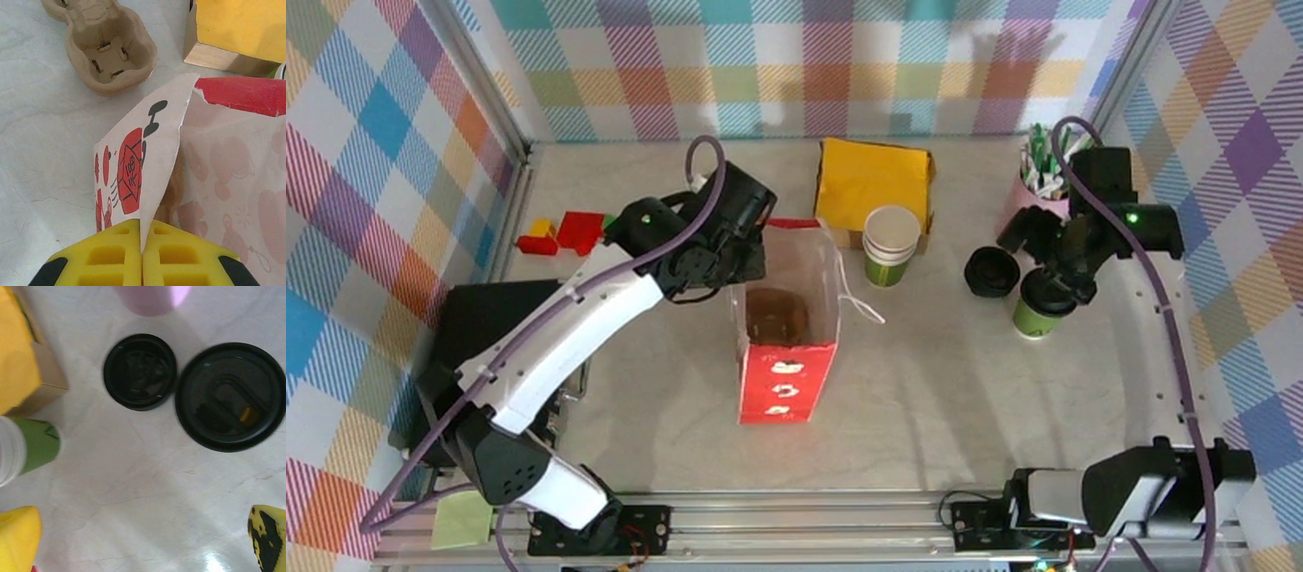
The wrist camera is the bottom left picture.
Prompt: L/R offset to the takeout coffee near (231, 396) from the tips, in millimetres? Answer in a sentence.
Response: Taken left-right from the claw, the takeout coffee near (231, 396) is located 69 millimetres to the right.

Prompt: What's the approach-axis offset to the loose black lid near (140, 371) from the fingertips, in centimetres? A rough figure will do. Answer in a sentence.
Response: Along the tool axis, the loose black lid near (140, 371) sits beyond the tool tip by 23 centimetres.

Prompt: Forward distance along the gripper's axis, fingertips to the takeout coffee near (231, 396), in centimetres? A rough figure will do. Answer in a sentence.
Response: The takeout coffee near (231, 396) lies ahead of the gripper tips, along the gripper axis, by 11 centimetres.

